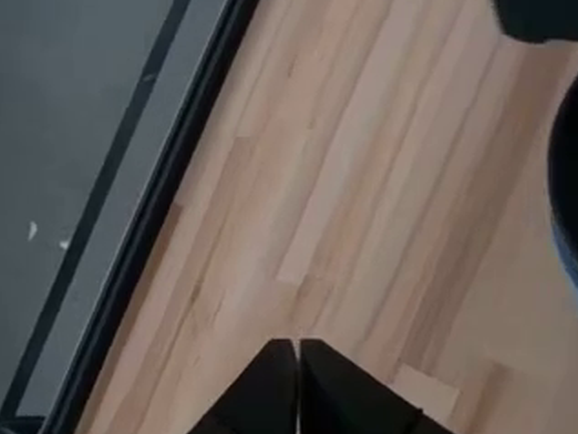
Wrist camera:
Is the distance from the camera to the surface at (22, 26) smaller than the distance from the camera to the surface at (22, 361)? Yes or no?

no

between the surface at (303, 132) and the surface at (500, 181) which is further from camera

the surface at (303, 132)

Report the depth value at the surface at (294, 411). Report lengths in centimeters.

7.5 cm

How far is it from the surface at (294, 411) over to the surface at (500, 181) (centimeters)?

36.8 cm

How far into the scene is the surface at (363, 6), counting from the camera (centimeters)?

50.5 cm

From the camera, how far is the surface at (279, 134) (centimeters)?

50.3 cm

